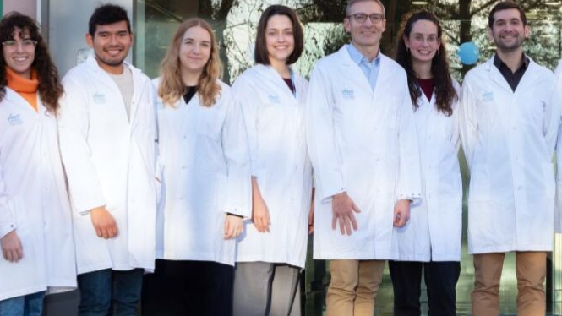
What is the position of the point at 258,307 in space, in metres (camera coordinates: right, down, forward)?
(-0.12, 0.78, 6.96)

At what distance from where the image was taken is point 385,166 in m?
7.04

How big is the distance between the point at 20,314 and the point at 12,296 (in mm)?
165

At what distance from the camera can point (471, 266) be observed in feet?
29.0

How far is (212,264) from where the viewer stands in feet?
23.2

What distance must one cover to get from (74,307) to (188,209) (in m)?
1.82

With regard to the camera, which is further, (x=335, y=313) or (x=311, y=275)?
(x=311, y=275)

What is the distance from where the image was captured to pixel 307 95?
707 cm

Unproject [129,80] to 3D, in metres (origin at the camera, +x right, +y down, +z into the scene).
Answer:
(-0.78, -0.40, 6.89)

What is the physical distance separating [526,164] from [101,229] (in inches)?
92.3

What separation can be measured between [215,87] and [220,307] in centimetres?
117

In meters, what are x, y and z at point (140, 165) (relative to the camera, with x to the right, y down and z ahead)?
(-0.71, 0.03, 6.83)

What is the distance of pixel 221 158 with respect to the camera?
22.8 feet

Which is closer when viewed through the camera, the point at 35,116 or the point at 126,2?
the point at 35,116

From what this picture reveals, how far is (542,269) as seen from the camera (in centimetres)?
730

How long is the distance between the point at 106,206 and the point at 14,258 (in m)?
0.54

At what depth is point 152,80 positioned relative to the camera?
23.7 feet

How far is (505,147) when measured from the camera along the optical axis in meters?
7.25

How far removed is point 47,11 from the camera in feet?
27.7

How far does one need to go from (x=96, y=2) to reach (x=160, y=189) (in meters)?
1.89

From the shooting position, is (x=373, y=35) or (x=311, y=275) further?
(x=311, y=275)
